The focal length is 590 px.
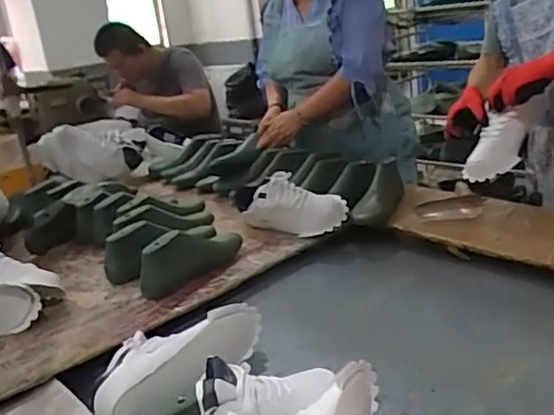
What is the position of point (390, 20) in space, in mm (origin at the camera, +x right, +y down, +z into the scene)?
(509, -840, 2649)

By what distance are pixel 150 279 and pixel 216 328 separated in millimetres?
292

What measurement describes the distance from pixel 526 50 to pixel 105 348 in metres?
1.13

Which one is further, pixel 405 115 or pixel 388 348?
pixel 405 115

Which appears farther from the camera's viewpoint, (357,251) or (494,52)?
(494,52)

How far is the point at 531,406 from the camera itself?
779mm

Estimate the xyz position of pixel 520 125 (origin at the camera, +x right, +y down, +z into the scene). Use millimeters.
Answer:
(514, -173, 1245)

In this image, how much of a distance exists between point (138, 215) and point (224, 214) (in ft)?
0.95

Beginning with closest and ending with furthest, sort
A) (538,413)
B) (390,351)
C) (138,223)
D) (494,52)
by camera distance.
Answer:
(538,413) < (390,351) < (138,223) < (494,52)

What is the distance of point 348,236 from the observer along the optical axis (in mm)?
1301

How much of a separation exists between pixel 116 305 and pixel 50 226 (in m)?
0.48

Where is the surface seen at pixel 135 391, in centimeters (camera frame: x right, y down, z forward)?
(-19.1, 24.9, 80.8)

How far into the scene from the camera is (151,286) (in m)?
1.15

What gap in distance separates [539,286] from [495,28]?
2.312ft

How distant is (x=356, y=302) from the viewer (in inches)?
42.25

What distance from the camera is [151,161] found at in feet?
6.71

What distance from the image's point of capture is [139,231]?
119.6 cm

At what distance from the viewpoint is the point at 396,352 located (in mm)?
923

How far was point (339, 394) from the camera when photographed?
715 mm

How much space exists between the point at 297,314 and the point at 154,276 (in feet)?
0.97

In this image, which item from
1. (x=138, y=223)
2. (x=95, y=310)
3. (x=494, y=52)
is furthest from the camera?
(x=494, y=52)

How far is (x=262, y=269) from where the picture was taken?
47.19 inches
